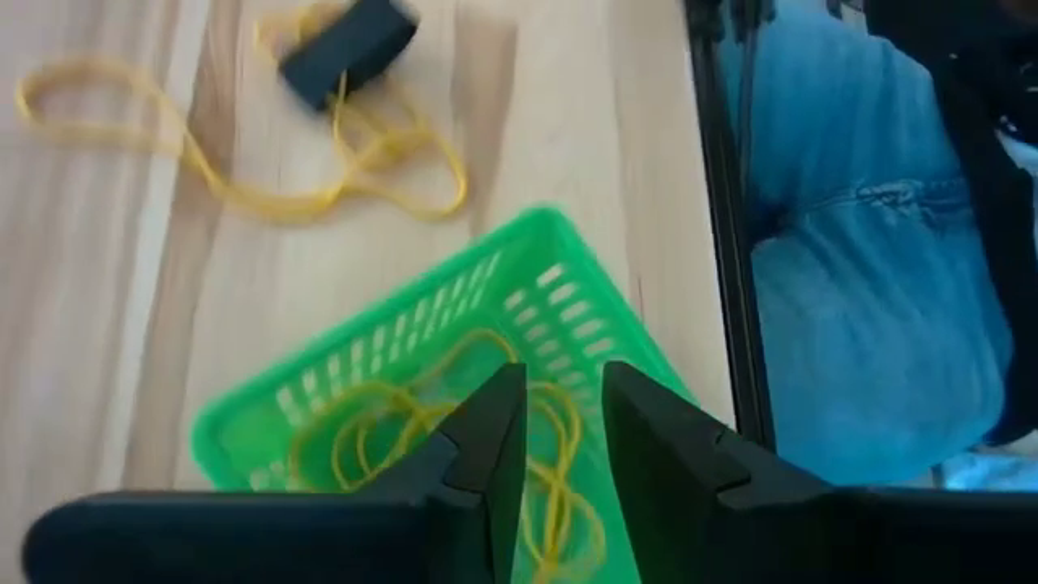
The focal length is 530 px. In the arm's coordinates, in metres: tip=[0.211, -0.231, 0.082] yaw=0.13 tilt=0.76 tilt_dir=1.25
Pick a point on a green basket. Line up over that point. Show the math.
Green basket: at (463, 331)
Where the gripper would land: (455, 422)
Gap right in the picture ≈ -0.001 m
Gap up in the picture ≈ 0.031 m
Picture right, in the arm's axes = (cos(yaw), sin(yaw)) = (cos(0.13), sin(0.13)) = (0.992, 0.130)
Picture up, in the arm's axes = (-sin(yaw), cos(yaw)) = (-0.130, 0.992)
Move = gap right × picture right + gap up × picture up = -0.001 × (0.992, 0.130) + 0.031 × (-0.130, 0.992) = (-0.005, 0.031) m
New position = tip + move = (0.211, -0.231) + (-0.005, 0.031) = (0.206, -0.200) m
Length of the move = √((-0.005)² + 0.031²) = 0.031 m
Lined up before the move (within 0.02 m)? 0.031 ≥ 0.02, so no
